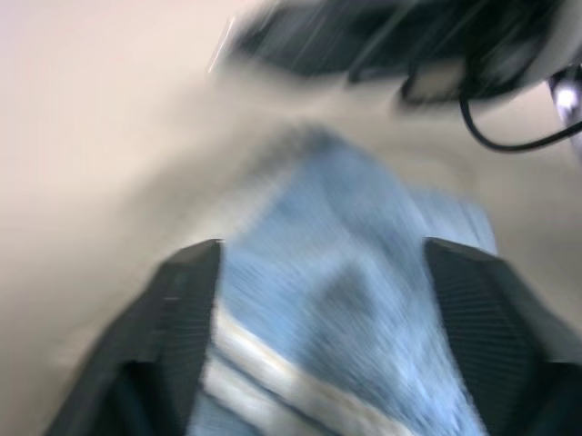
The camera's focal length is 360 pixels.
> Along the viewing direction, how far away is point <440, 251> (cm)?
9.3 centimetres
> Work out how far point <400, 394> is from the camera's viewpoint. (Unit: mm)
109 millimetres
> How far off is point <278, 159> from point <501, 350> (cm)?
14.5 centimetres
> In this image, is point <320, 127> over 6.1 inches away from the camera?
yes
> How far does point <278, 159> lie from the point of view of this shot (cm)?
19.2 centimetres
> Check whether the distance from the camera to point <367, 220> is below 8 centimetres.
no
